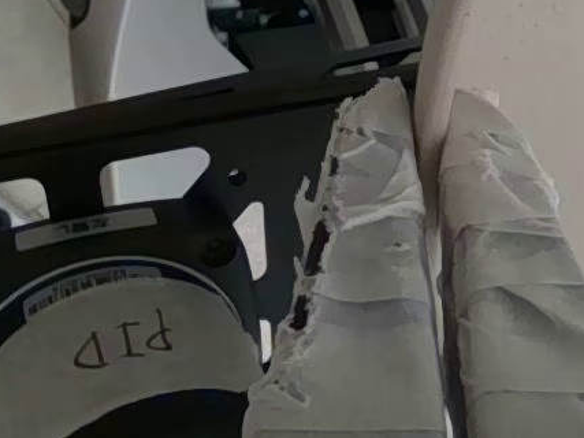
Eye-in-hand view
Distance of the surface at (222, 266) from the lens? No need to be exact.
275 mm
What distance separates the surface at (11, 427) from the camera? No need to be exact.
221 mm
The surface at (233, 394) or the surface at (226, 262): which one is farther away from the camera?
The surface at (226, 262)
Need to know how much deeper the surface at (59, 225) is than the surface at (200, 381). No need to be exact.
47 mm
